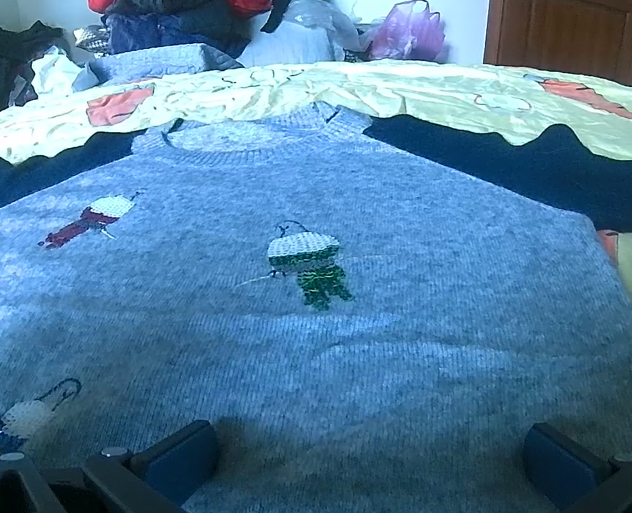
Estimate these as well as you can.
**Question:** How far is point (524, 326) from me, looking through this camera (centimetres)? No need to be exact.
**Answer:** Roughly 17 cm from the viewpoint.

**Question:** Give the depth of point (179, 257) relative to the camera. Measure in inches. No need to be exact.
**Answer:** Approximately 9 in.

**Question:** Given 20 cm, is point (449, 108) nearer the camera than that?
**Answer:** no

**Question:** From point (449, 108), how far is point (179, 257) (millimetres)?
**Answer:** About 318 mm.

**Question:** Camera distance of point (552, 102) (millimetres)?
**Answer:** Point (552, 102) sits about 480 mm away.

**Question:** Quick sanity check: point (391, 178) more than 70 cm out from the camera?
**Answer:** no

